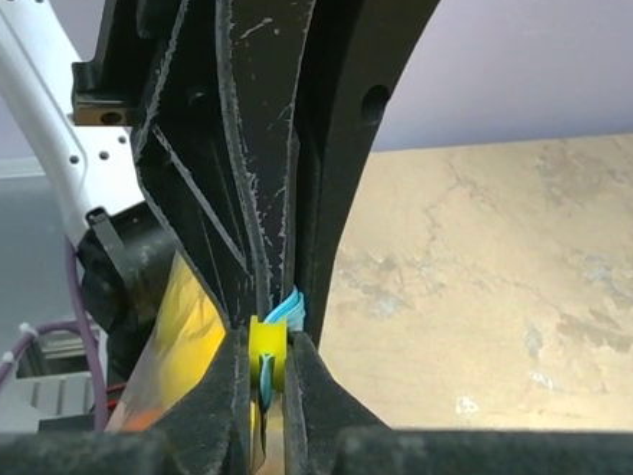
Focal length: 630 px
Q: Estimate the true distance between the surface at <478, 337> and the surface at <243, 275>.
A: The distance separating the surface at <478, 337> and the surface at <243, 275> is roughly 405 millimetres.
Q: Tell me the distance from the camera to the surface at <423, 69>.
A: Seen from the camera, the surface at <423, 69> lies at a depth of 706 millimetres.
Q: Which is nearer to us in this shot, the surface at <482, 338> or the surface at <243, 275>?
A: When the surface at <482, 338> and the surface at <243, 275> are compared by distance to the camera, the closer is the surface at <243, 275>.
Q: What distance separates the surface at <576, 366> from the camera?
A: The surface at <576, 366> has a depth from the camera of 511 millimetres.
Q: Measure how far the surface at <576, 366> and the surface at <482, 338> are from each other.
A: As the crow flies, the surface at <576, 366> to the surface at <482, 338> is 74 millimetres.
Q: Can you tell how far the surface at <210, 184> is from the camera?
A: The surface at <210, 184> has a depth from the camera of 163 millimetres.
